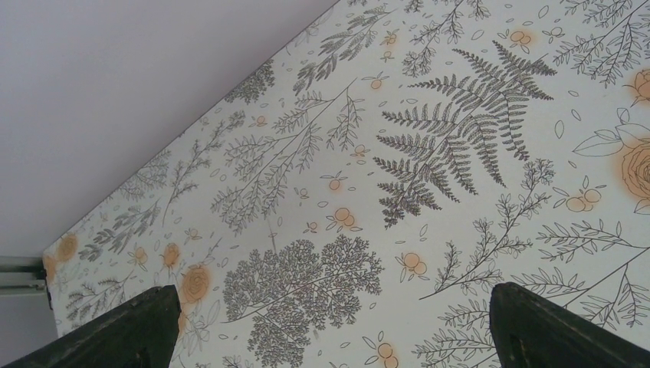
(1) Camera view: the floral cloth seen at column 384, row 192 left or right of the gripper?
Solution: Right
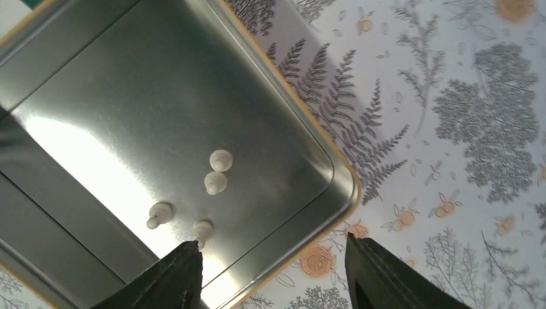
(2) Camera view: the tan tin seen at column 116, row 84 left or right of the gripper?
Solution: Left
